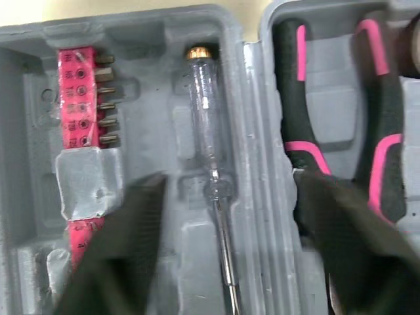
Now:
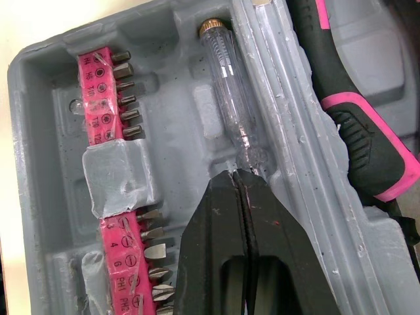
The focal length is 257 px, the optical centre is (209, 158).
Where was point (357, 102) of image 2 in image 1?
[312, 153]
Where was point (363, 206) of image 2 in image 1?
[301, 238]
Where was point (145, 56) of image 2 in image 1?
[129, 61]
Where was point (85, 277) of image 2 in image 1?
[50, 272]
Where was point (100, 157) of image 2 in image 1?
[74, 161]
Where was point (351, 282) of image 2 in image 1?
[279, 297]
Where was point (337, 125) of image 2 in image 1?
[293, 168]
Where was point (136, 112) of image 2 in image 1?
[115, 121]
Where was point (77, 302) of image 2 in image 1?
[39, 293]
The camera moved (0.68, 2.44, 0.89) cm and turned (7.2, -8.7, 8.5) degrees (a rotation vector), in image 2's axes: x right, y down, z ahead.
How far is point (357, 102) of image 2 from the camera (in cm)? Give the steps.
Same point in image 1: (312, 153)
Lens distortion: small
Corrected for the turn = (312, 153) rotated by (-7.2, 8.7, -8.5) degrees = (361, 167)
Disparity in y = 167 - 102 = 65 px
Pixels from centre = 167 - 158 = 9 px
Depth = (focal length · move down - pixels from centre · move ahead) / disparity = (257 · 2.44 - 9 · 0.89) / 65 = (627.08 - 8.01) / 65 = 619.07 / 65 = 9.5 cm
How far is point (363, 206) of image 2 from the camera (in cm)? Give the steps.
Same point in image 1: (301, 238)
Lens distortion: small
Corrected for the turn = (301, 238) rotated by (-7.2, 8.7, -8.5) degrees = (369, 263)
Disparity in y = 263 - 206 = 57 px
Pixels from centre = 263 - 158 = 105 px
Depth = (focal length · move down - pixels from centre · move ahead) / disparity = (257 · 2.44 - 105 · 0.89) / 57 = (627.08 - 93.45) / 57 = 533.63 / 57 = 9.4 cm
